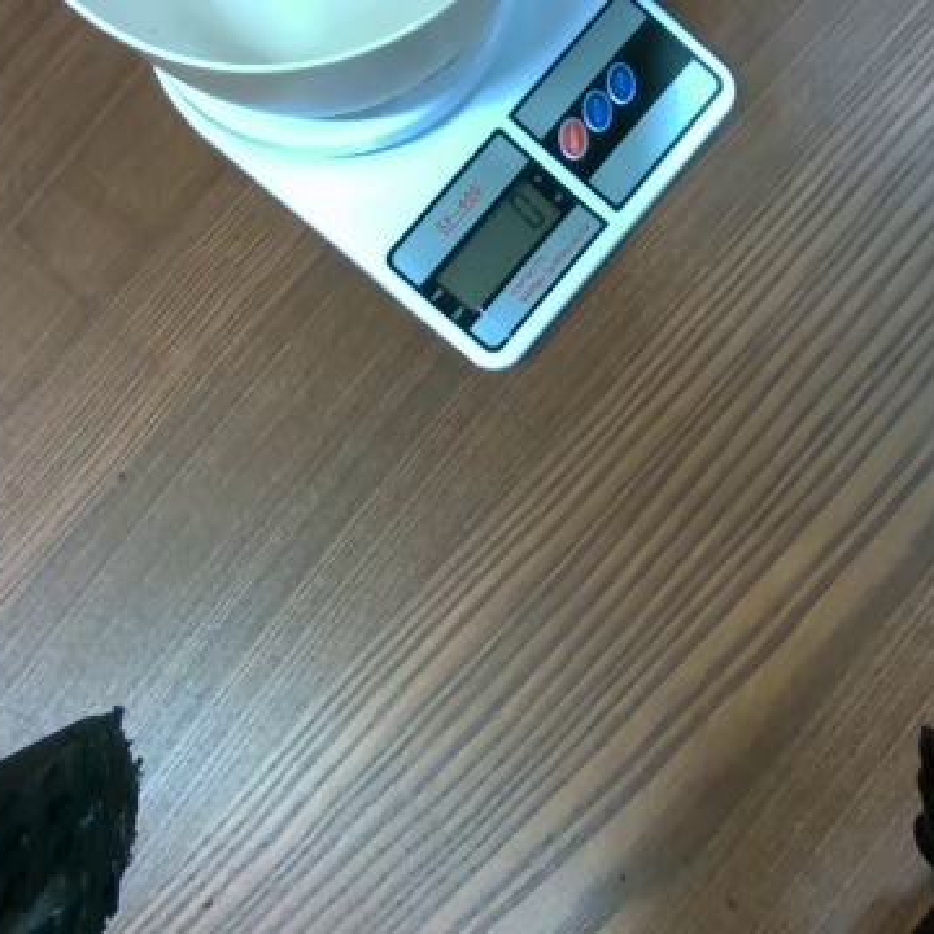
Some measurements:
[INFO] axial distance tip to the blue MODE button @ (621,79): 285 millimeters
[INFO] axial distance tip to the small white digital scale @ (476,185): 261 millimeters
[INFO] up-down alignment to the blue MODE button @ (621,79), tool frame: Up: 65 millimeters
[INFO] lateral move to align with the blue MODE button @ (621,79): Right: 30 millimeters
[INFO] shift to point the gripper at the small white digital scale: Left: 26 millimeters and up: 28 millimeters
